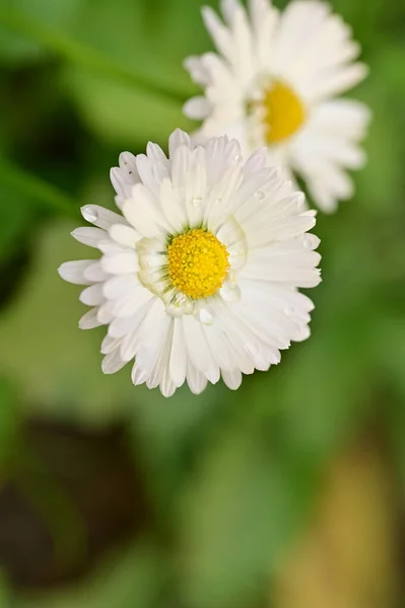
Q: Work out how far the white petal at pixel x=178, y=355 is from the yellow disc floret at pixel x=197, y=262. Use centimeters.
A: 0.9 centimetres.
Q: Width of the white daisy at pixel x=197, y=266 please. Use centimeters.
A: 2.4 centimetres.
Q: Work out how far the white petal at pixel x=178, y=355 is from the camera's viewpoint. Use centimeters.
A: 11.2 centimetres.
